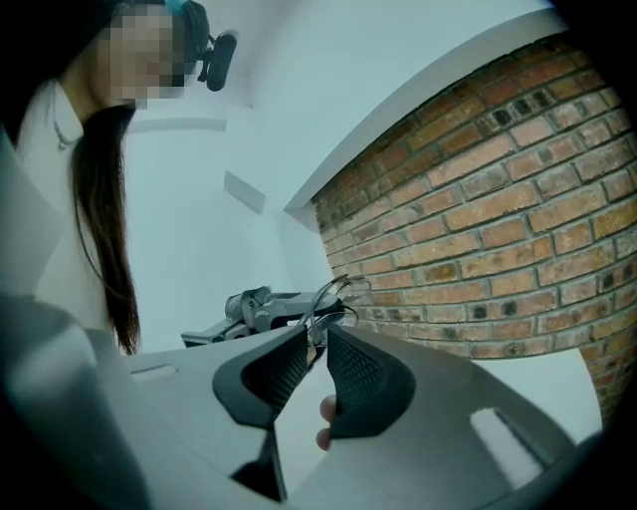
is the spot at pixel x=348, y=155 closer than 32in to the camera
Yes
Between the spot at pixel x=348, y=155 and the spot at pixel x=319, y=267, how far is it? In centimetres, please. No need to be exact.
Approx. 46cm
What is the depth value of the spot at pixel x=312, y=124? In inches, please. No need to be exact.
Approx. 15in
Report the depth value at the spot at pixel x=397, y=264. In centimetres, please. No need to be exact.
Approx. 43cm
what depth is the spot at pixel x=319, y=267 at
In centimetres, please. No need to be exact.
Approx. 69cm
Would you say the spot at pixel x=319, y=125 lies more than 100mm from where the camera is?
Yes
